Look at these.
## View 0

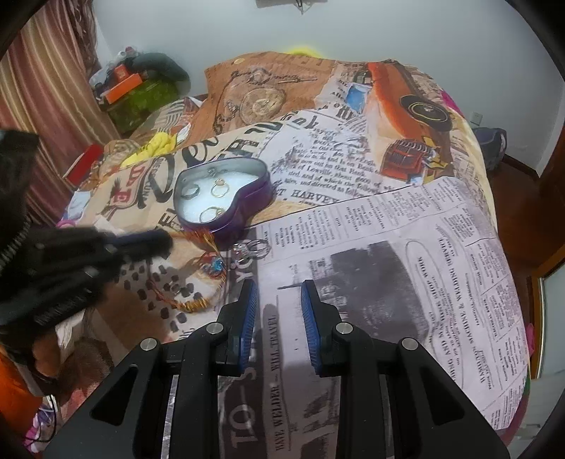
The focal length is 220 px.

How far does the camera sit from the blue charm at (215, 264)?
about 18.1cm
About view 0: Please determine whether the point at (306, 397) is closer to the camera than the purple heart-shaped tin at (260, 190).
yes
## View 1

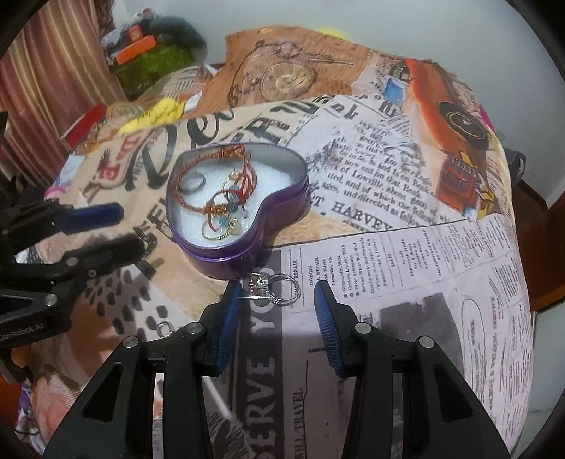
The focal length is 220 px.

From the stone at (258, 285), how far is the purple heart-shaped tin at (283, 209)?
about 5.0cm
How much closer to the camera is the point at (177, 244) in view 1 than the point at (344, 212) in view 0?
4.7cm
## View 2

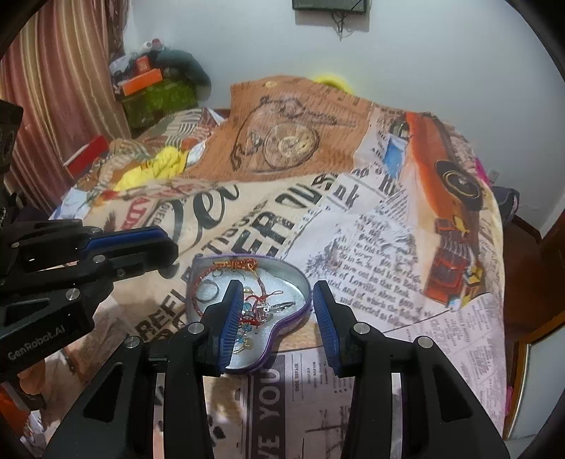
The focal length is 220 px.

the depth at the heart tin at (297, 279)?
about 17.4cm
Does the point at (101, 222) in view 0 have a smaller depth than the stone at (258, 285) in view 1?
no
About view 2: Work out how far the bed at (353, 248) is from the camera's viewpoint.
about 21.8cm
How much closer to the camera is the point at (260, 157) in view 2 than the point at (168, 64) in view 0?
59.9cm
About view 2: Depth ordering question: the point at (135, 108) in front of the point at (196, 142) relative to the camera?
no
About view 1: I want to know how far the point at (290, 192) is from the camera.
about 13.5cm
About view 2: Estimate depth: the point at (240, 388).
about 13.5cm
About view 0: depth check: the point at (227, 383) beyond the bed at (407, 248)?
no
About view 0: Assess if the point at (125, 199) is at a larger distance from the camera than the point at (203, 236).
yes
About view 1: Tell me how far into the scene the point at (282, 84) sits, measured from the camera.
about 40.3cm
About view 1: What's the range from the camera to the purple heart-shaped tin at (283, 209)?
about 13.9cm
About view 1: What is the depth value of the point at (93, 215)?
about 11.7cm
